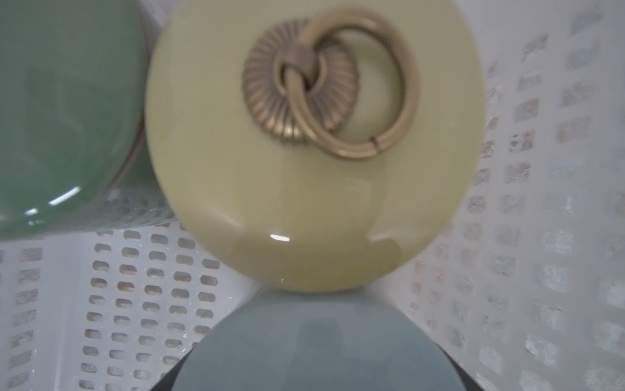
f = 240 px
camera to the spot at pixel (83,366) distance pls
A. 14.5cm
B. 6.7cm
A

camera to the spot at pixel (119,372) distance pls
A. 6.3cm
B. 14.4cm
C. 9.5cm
B

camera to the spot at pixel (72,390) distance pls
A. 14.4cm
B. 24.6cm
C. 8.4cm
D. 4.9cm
A

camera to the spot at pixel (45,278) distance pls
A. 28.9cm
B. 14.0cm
B

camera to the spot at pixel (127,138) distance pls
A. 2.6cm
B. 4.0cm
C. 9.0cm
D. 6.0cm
D

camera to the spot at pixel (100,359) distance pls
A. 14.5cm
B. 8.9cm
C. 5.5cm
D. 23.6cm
A

